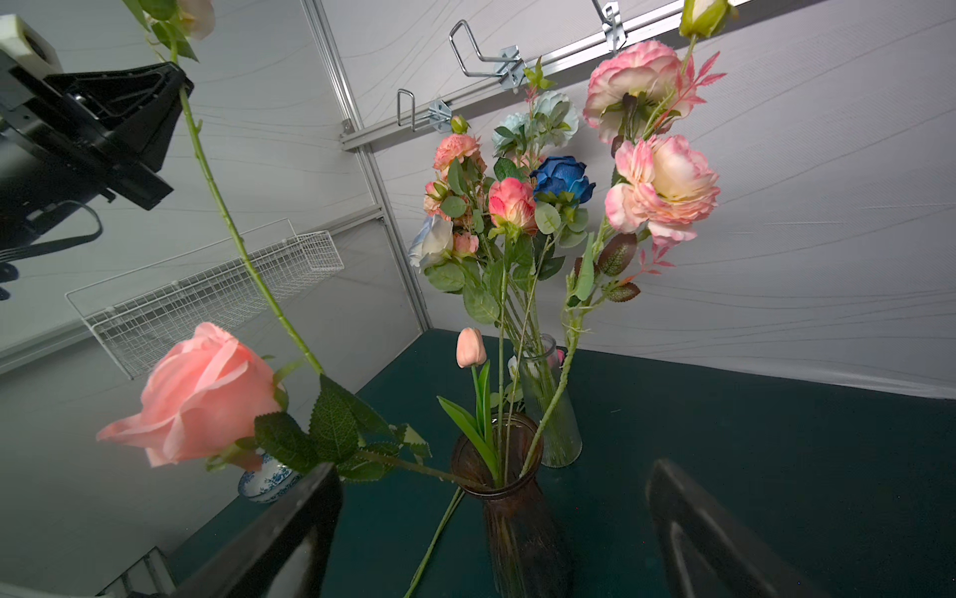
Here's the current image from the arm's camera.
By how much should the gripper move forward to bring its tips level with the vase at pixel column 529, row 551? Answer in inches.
about 5.8 inches
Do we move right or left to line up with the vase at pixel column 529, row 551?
right
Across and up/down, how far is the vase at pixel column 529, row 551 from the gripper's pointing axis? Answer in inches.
1.7 inches to the right, 12.3 inches down
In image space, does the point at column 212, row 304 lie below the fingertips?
no
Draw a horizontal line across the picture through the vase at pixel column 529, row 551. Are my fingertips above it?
yes
